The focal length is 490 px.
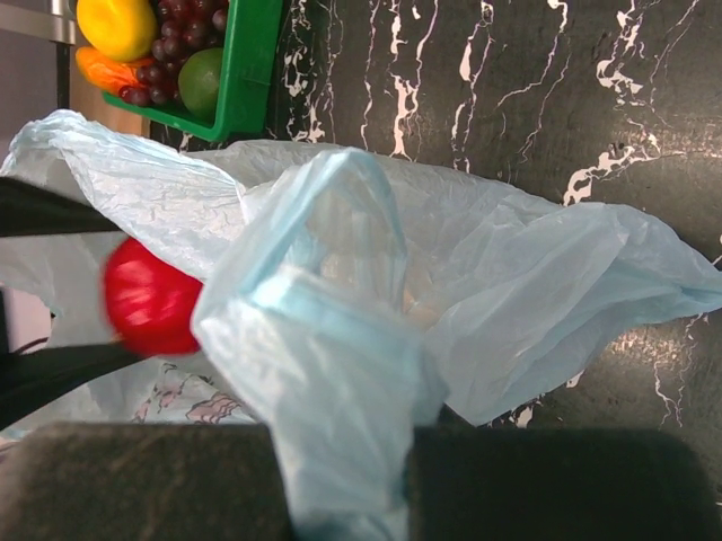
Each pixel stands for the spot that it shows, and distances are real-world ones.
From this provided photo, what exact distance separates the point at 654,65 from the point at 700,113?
0.128 feet

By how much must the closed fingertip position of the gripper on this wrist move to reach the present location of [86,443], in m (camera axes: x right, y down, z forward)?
(-0.022, -0.009, -0.115)

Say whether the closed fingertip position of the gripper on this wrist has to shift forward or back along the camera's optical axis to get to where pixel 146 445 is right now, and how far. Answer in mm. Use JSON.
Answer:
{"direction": "back", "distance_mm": 115}

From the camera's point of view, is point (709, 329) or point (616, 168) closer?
point (709, 329)

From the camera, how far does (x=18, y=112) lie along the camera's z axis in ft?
2.613

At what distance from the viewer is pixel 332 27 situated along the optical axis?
438 millimetres

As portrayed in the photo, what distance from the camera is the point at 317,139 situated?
1.515 ft

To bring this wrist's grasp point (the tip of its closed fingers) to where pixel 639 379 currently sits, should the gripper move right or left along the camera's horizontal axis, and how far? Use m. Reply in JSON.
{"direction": "right", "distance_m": 0.177}

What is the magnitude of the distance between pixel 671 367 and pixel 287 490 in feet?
1.077

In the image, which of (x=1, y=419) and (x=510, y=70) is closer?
(x=1, y=419)

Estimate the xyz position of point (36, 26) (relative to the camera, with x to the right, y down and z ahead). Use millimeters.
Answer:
(-398, -300, 609)

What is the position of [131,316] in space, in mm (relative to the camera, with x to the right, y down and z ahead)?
(-113, 23, 244)

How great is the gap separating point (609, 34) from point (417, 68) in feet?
0.464

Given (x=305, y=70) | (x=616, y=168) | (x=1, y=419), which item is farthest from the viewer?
(x=305, y=70)

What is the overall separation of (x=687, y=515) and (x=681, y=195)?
0.310 meters

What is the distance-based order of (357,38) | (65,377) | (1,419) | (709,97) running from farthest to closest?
(357,38) > (709,97) > (65,377) > (1,419)

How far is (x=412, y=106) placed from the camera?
0.394 metres

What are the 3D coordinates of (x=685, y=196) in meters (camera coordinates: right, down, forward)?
(0.192, -0.044, 0.281)

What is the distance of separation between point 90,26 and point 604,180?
49.8cm

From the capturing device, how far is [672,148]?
0.283m

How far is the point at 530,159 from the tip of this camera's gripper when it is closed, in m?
0.242

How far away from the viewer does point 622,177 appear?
0.992 ft

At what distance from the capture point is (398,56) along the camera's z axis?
39.7 centimetres

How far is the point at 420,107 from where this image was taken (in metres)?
0.390

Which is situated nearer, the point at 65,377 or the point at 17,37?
the point at 65,377

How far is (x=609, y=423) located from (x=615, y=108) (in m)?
0.206

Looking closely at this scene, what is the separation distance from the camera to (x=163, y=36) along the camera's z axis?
0.508 m
